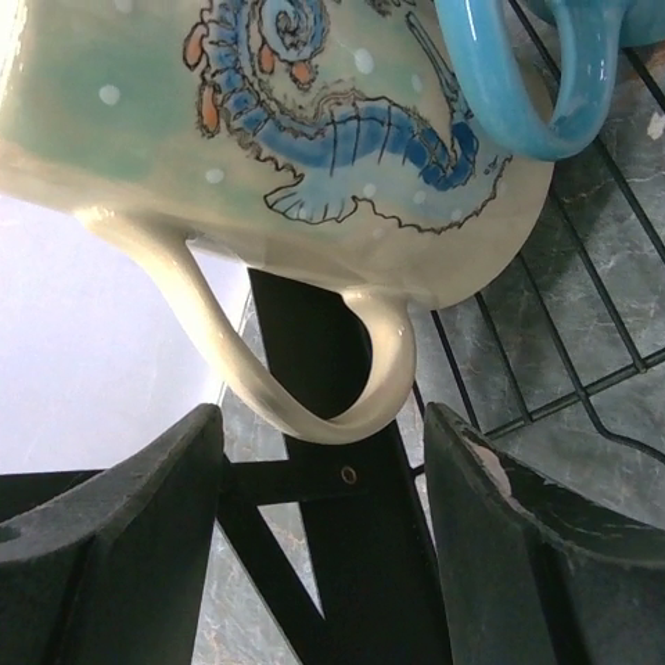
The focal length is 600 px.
Prompt: Which direction, right or left, would the light blue cup near (600, 27) travel in this view if relocated to the gripper's other side?
A. left
B. right
Response: A

Prompt: If the robot finishes with the cream mug near (279, 118) and moves on to the light blue cup near (600, 27), is its sideways motion in the image to the left or right?
A. right
B. left
Response: A

Prompt: The dish rack near (625, 342) should sit in the middle of the final image. Adding canvas is not allowed, only trimming: which side, right or left?
A. left
B. right
Response: A

